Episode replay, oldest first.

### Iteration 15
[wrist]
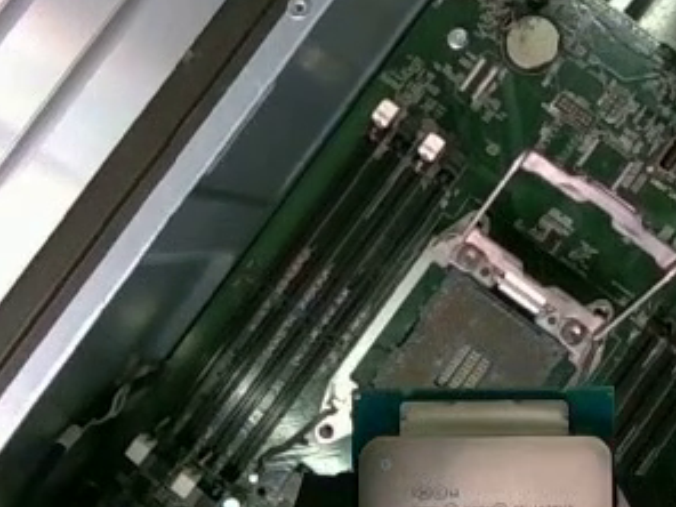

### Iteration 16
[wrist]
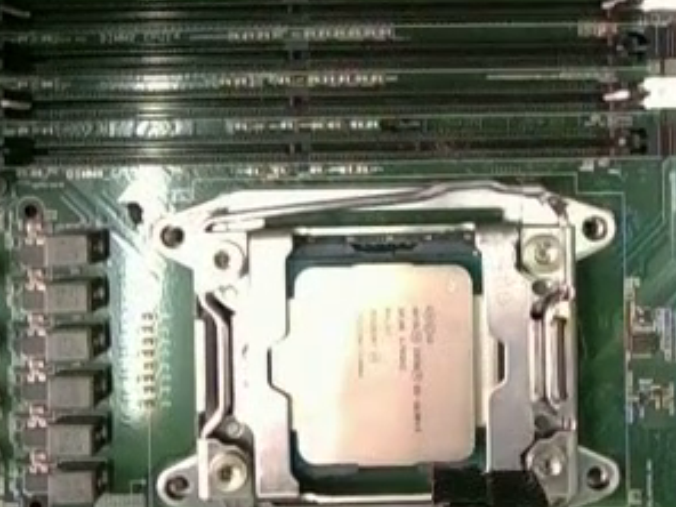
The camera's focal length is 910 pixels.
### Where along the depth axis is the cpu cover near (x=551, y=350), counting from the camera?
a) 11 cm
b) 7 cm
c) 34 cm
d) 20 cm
d

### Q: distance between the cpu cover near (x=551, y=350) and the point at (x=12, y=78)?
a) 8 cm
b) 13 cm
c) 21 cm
b

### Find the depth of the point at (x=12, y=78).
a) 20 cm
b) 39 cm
a

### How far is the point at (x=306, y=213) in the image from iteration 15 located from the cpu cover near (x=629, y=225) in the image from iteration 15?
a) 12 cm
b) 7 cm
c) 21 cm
a

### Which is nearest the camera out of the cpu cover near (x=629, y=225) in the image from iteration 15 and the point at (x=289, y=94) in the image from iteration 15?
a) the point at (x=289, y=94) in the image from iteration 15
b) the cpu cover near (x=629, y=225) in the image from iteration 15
a

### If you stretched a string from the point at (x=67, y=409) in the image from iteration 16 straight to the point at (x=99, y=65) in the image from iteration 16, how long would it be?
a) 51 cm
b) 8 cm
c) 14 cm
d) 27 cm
b

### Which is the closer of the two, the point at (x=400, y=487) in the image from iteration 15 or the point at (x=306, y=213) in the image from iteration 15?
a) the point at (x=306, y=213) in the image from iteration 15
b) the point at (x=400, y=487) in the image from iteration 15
b

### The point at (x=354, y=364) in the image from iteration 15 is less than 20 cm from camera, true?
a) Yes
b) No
b

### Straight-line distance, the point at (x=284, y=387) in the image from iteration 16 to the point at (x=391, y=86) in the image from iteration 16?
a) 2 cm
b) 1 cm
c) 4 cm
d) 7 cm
d

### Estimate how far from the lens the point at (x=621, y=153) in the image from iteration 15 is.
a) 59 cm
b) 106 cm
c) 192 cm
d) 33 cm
d

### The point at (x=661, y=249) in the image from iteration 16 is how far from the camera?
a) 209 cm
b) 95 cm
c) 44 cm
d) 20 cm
d

